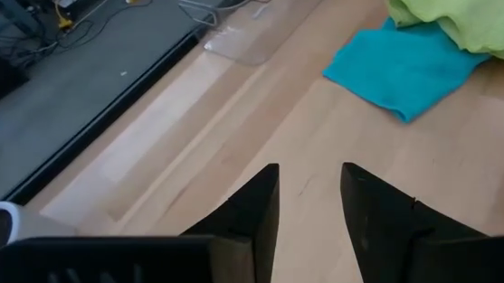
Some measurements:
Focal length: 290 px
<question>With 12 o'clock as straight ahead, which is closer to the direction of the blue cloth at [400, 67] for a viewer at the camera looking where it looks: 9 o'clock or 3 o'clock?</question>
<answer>3 o'clock</answer>
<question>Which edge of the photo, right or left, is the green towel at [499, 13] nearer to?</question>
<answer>right</answer>
